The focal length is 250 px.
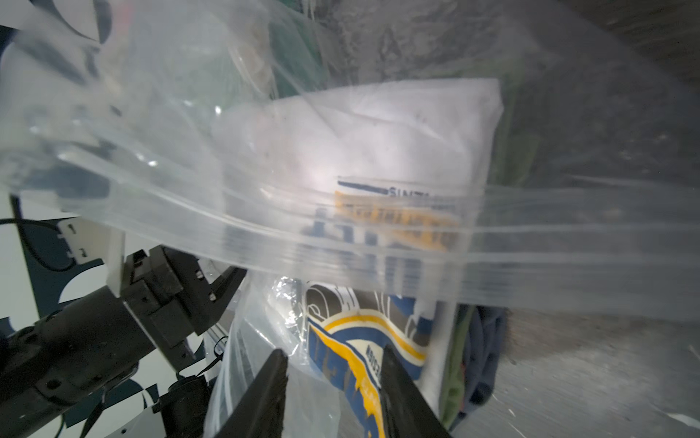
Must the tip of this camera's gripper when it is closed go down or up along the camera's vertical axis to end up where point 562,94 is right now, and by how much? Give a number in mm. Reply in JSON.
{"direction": "up", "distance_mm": 106}

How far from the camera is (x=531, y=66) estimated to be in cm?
12.3

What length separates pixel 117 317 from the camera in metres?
0.171

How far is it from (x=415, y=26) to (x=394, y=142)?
4.00 inches

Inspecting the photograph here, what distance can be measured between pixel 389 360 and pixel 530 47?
6.02 inches

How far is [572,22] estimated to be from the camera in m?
0.111

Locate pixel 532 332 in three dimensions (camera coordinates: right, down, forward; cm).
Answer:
(11.0, 6.1, 14.1)

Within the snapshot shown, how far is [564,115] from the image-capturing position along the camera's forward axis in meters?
0.117

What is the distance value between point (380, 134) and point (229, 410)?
1.471 feet

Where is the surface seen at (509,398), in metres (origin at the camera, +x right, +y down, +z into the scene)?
(0.107, 0.106, 0.156)

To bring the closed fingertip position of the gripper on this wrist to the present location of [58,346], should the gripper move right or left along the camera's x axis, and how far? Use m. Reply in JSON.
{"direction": "left", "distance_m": 0.186}

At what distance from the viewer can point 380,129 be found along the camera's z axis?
0.112m

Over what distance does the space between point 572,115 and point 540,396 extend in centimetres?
14.5

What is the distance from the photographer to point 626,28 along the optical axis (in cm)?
10.1

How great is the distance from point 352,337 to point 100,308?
0.589ft

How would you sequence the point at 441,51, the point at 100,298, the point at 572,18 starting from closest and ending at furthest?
the point at 572,18
the point at 441,51
the point at 100,298

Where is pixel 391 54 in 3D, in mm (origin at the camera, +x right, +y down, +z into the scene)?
(35, -107, 170)

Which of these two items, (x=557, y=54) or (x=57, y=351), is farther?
(x=57, y=351)

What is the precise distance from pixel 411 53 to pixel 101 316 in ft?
0.885

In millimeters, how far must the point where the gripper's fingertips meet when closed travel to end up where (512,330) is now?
117

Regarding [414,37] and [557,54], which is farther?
[414,37]

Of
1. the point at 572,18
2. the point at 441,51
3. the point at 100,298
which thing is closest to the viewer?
the point at 572,18

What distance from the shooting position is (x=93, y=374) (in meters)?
0.166

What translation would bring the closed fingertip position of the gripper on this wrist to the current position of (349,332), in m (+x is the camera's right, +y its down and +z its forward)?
(0.003, 0.009, 0.043)

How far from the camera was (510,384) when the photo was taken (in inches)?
6.05

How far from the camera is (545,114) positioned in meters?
0.122
